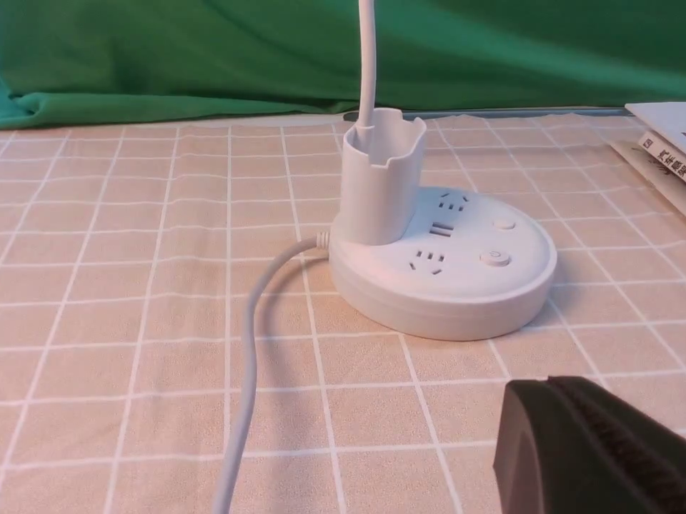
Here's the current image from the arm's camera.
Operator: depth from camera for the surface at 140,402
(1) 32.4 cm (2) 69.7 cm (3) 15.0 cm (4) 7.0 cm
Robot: (1) 32.4 cm
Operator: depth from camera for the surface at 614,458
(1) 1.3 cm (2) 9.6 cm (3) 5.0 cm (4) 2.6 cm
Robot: (2) 9.6 cm
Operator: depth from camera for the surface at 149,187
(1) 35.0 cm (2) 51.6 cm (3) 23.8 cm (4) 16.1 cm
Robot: (2) 51.6 cm
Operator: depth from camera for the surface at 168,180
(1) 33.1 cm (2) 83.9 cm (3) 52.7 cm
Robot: (3) 52.7 cm
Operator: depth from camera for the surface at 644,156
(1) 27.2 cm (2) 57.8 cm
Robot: (2) 57.8 cm
